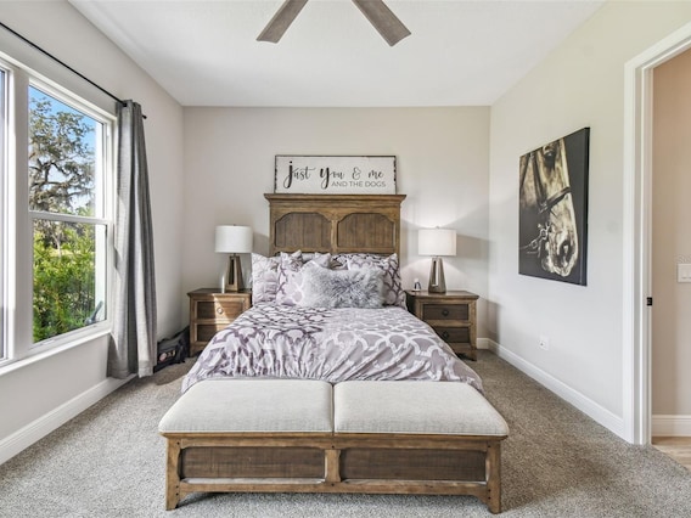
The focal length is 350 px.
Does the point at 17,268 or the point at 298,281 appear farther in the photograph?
the point at 298,281

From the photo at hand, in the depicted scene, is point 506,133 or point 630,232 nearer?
point 630,232

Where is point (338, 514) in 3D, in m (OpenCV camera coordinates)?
(-0.03, 1.13, 1.56)

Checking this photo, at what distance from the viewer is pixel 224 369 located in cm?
209

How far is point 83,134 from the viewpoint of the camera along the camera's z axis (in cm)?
261

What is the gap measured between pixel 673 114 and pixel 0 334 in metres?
4.22

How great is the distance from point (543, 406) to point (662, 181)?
66.9 inches

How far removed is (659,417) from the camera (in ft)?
7.62

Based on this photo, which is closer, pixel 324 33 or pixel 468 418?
pixel 468 418

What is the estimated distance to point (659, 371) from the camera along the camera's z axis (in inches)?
90.8

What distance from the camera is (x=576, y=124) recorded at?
2.70 m

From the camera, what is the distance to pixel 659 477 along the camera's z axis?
1879 millimetres

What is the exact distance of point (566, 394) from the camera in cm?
281

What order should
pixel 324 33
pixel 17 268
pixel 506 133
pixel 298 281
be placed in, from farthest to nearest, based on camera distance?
pixel 506 133 > pixel 298 281 > pixel 324 33 > pixel 17 268

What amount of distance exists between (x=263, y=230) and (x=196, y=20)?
2108 millimetres

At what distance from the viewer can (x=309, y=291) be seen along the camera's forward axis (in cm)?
306

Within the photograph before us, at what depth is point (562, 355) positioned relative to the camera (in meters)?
2.88

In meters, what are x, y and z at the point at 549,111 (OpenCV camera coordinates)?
(1.69, -1.23, 3.03)

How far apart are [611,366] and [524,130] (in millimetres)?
2163

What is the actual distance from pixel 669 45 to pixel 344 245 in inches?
112

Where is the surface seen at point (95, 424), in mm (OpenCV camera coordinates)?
(-1637, 1086, 2249)

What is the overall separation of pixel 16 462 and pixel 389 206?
3.59m

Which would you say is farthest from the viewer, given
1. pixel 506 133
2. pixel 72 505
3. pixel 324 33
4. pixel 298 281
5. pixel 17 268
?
pixel 506 133
